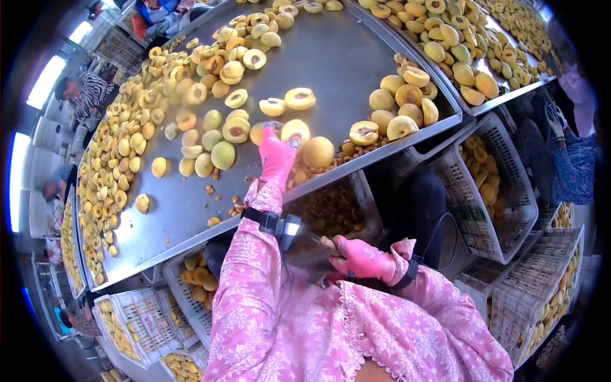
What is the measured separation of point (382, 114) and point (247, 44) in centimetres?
53.1

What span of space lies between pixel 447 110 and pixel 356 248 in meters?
0.413

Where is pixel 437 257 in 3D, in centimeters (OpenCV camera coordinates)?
(30.1, 15.3, 37.1)

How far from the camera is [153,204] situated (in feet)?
1.773

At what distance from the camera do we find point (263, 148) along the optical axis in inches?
14.29

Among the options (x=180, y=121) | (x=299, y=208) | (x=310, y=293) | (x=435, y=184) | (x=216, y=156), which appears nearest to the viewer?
(x=435, y=184)

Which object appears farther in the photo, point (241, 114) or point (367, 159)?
point (241, 114)

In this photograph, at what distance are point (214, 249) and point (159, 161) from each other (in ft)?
1.308

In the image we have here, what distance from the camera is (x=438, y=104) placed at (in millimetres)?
408

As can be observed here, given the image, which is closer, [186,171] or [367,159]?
[367,159]

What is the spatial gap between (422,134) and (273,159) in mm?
313

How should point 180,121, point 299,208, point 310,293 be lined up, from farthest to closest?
point 299,208
point 180,121
point 310,293

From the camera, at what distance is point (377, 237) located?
0.498m

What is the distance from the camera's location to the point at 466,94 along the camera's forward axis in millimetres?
344

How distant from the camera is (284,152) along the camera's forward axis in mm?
351

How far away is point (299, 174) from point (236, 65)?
0.393 metres

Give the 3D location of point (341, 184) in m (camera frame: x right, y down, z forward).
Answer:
(0.127, -0.031, 0.783)

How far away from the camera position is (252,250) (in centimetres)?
29.0

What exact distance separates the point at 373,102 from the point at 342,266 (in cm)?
36.9

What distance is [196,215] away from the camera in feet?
1.591

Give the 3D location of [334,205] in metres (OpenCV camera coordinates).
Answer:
(0.090, 0.048, 0.722)

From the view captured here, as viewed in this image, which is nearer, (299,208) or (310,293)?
(310,293)

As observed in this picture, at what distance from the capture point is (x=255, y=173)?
0.460m
